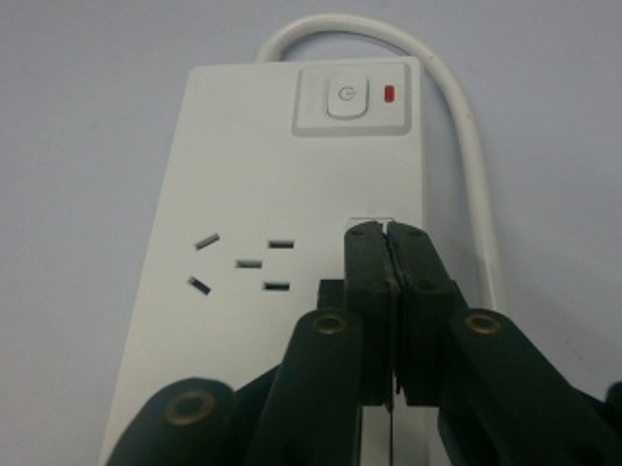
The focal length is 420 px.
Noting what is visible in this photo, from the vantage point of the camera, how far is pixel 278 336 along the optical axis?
11.6 cm

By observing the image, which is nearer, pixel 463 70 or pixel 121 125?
pixel 463 70

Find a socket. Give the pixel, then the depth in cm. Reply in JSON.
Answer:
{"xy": [240, 263], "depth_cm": 12.7}

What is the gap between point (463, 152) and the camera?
140mm

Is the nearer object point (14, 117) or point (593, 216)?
point (593, 216)

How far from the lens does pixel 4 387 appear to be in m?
0.15

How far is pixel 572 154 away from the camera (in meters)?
0.14

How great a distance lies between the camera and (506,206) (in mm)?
140

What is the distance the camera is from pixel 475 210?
4.99 inches

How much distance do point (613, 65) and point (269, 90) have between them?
130mm

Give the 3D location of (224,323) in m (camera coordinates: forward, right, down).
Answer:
(0.121, -0.024, 0.025)

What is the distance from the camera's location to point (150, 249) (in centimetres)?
13.5

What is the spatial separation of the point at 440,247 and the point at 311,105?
0.209ft

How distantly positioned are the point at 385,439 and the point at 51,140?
18.7 centimetres

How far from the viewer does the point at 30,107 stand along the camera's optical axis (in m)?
0.20

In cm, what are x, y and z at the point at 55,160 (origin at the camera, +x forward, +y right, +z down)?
(18.9, -10.9, -3.1)

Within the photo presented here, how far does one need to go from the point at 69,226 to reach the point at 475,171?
155 mm

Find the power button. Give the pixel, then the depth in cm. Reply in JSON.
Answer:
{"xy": [350, 96], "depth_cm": 13.7}

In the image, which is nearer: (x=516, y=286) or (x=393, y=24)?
(x=516, y=286)
